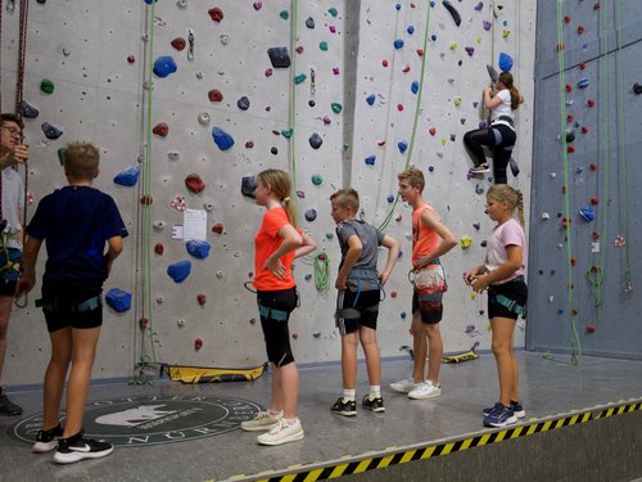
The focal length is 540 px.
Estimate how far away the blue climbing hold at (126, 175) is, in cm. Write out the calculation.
Edge pixels: (114, 183), (139, 167)
Actual size ≈ 17.7 cm
Apparent size = sqrt((139 - 114)^2 + (183 - 167)^2) = 30 px
Depth = focal length * actual size / apparent size = 540 * 17.7 / 30 = 318.6 cm
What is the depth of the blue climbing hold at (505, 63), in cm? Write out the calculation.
Edge pixels: (505, 52), (505, 72)
Actual size ≈ 18.6 cm
Apparent size = 72 - 52 = 20 px
Depth = focal length * actual size / apparent size = 540 * 18.6 / 20 = 502.2 cm
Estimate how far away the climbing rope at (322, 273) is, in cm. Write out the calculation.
Edge pixels: (320, 251), (323, 292)
Actual size ≈ 29.9 cm
Apparent size = sqrt((323 - 320)^2 + (292 - 251)^2) = 41 px
Depth = focal length * actual size / apparent size = 540 * 29.9 / 41 = 393.8 cm
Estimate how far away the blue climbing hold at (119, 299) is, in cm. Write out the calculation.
Edge pixels: (104, 300), (131, 300)
Actual size ≈ 15.9 cm
Apparent size = 131 - 104 = 27 px
Depth = focal length * actual size / apparent size = 540 * 15.9 / 27 = 318.0 cm
